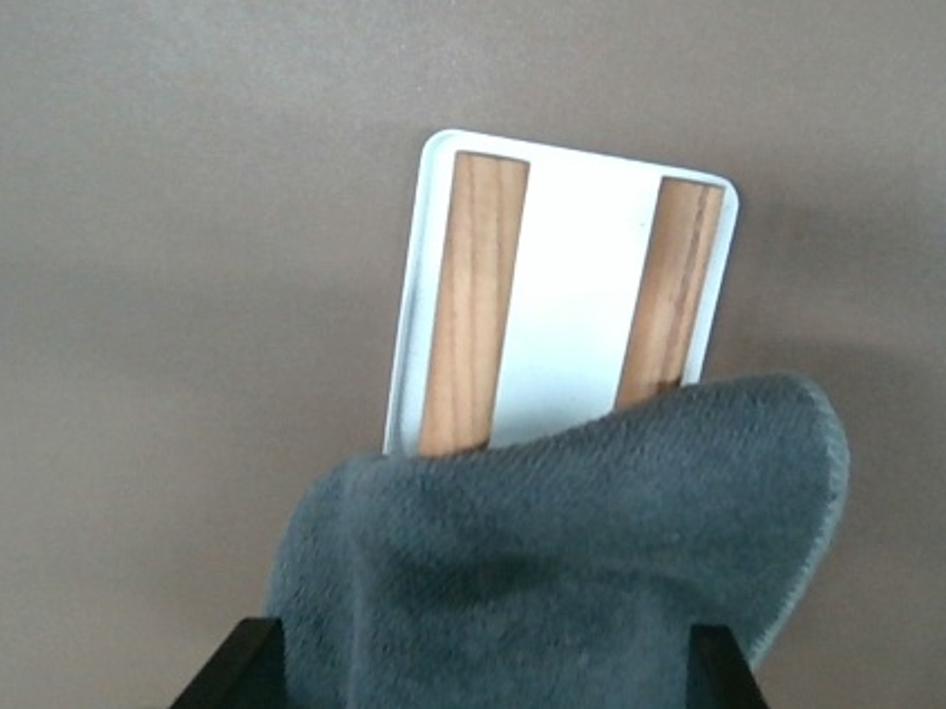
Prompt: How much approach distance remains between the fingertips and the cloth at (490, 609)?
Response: About 3.0 cm.

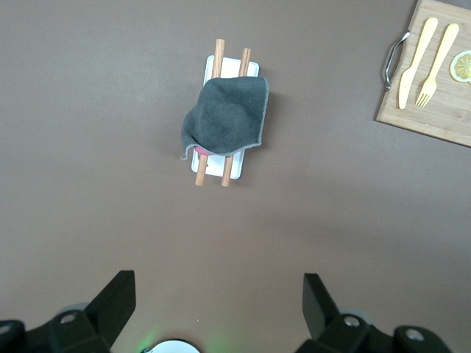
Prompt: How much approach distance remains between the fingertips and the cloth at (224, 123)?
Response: About 32.6 cm.

